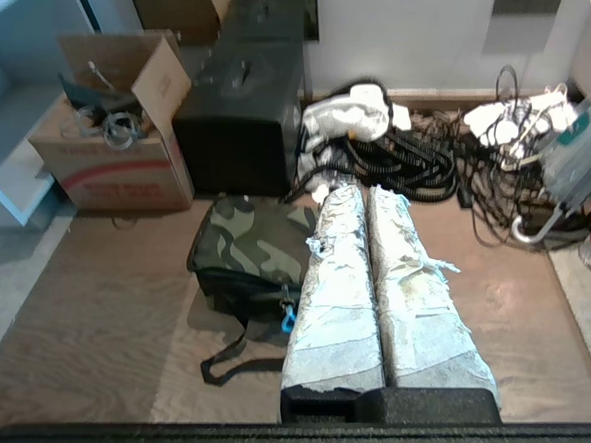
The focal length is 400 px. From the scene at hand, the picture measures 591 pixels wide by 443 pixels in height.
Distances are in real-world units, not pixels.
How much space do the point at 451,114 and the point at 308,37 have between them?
1.691 ft

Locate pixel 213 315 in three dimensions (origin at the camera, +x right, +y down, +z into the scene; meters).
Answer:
(-0.173, 0.203, 0.861)

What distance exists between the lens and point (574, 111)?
1100 mm

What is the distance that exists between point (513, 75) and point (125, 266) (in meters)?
1.223

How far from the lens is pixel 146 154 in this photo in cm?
92.2

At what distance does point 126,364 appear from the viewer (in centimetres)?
81.0

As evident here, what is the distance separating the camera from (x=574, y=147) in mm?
757

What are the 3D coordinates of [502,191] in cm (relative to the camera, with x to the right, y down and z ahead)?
(55.2, -7.9, 100.8)

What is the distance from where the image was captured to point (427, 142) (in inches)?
45.09

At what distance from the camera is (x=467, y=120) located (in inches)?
44.21

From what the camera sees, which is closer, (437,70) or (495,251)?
(495,251)

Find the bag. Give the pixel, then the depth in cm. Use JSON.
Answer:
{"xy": [242, 246], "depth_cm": 75.2}

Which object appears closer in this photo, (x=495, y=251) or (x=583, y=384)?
(x=583, y=384)

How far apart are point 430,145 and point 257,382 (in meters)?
0.775

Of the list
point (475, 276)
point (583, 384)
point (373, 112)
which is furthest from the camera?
point (373, 112)

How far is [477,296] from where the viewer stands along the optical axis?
2.713ft

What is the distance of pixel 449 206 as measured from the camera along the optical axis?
100.3 centimetres

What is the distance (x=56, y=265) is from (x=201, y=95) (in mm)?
533
